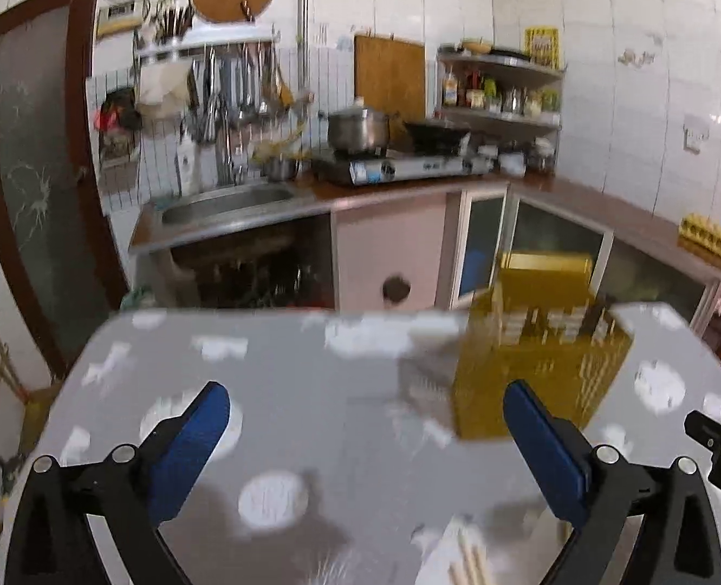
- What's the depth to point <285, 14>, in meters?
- 1.049 meters
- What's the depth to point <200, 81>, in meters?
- 1.009 meters
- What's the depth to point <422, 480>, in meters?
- 0.261 meters
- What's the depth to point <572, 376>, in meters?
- 0.244 meters
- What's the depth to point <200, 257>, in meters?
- 0.935 meters
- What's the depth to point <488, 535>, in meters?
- 0.207 meters
